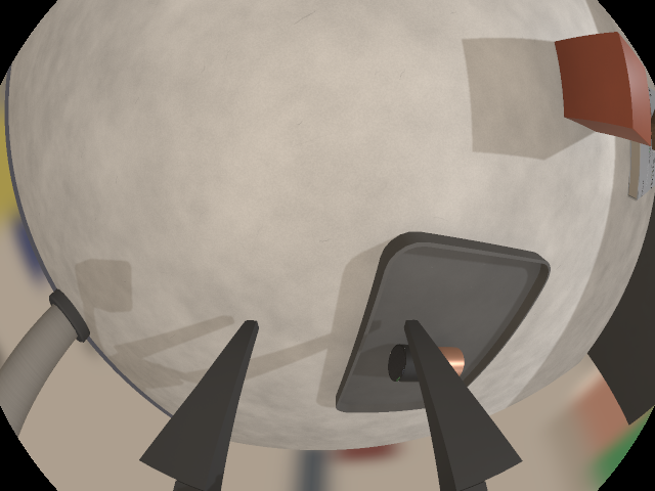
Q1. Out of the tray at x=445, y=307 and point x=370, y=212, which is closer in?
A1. point x=370, y=212

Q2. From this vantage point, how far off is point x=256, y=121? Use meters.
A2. 0.084

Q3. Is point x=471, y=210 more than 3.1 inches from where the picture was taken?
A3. Yes

